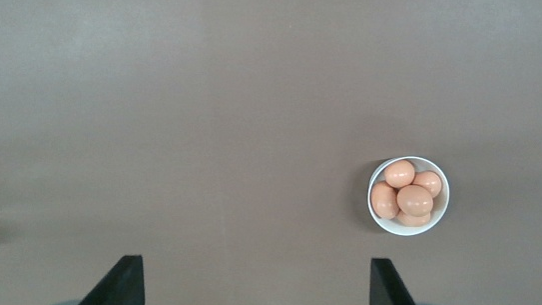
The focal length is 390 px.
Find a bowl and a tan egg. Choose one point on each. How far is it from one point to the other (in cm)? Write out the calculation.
Bowl: pixel (421, 164), depth ≈ 57.4 cm
Tan egg: pixel (381, 194), depth ≈ 56.0 cm
Offset in the image plane ≈ 7.6 cm
Depth offset = 57.4 − 56.0 = 1.4 cm
Total distance = √(offset in the image plane² + depth offset²) = √(7.6² + 1.4²) = 7.7 cm
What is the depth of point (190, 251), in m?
0.614
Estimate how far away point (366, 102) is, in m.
0.583
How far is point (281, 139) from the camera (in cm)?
59.0
